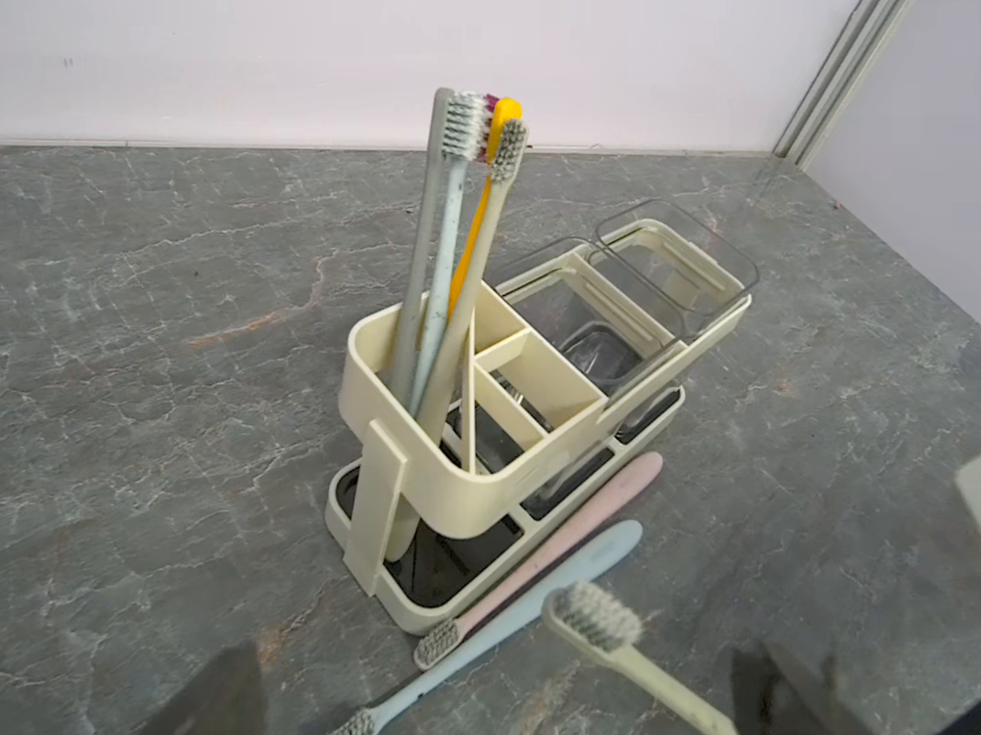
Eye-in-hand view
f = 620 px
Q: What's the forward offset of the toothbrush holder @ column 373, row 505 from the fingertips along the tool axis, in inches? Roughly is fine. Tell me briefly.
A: 5 inches.
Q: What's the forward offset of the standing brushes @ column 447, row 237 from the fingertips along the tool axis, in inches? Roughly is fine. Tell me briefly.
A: 7 inches.
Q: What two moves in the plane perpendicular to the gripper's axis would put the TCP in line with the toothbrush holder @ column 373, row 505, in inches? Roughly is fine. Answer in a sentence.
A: The gripper should go 2 inches to the left and 3 inches down.
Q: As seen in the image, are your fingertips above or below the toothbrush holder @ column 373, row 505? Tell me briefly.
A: The fingertips appear below the toothbrush holder @ column 373, row 505 in the image.
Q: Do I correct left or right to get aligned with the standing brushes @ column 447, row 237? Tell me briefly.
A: Left for the standing brushes @ column 447, row 237.
